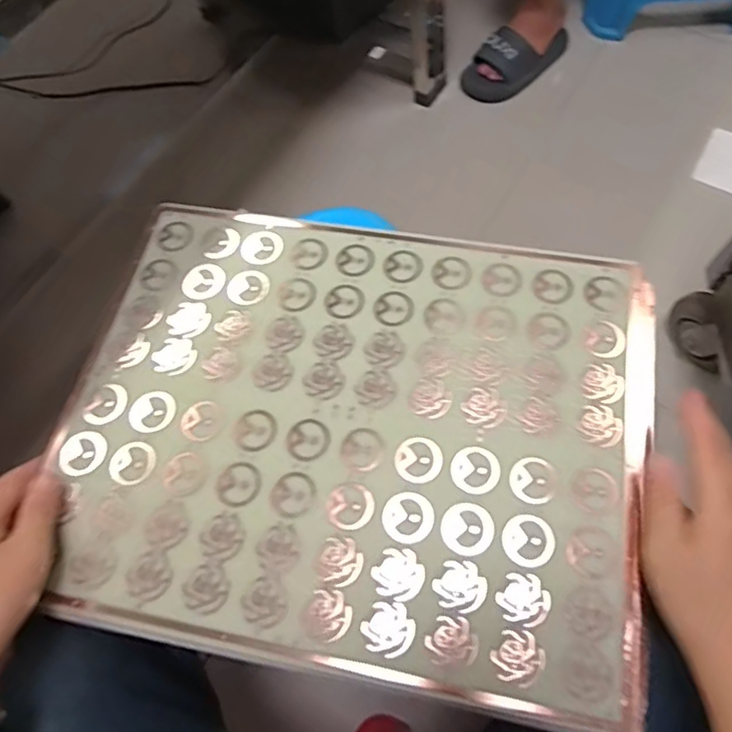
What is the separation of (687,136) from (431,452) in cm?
95.0

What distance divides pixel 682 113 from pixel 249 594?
1115 millimetres

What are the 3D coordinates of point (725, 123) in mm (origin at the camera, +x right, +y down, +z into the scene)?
(659, -444, 983)

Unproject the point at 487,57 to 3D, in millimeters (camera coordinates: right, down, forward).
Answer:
(240, -610, 1079)

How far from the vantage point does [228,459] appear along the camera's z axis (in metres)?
0.43

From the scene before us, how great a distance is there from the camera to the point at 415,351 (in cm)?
43.2

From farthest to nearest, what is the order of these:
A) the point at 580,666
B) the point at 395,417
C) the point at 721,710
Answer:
the point at 395,417 > the point at 580,666 > the point at 721,710

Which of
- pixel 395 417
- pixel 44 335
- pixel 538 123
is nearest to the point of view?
pixel 395 417

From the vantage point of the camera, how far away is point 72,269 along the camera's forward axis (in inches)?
38.84

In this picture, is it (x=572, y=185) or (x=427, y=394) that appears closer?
(x=427, y=394)

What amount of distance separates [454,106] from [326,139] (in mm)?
268

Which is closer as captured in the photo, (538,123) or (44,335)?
(44,335)

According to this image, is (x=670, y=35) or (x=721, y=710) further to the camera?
(x=670, y=35)

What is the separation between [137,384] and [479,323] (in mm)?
258

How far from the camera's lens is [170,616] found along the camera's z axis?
394 mm

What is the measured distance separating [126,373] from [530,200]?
2.727 feet

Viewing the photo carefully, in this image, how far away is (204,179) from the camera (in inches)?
42.94

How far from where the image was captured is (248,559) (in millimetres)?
399

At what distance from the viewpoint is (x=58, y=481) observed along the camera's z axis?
0.42 meters

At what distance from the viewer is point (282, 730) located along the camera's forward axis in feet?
2.59

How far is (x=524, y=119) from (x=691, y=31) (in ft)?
1.37

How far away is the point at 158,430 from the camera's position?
0.44 metres

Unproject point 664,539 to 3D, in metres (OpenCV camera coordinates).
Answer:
(0.174, 0.100, 0.339)
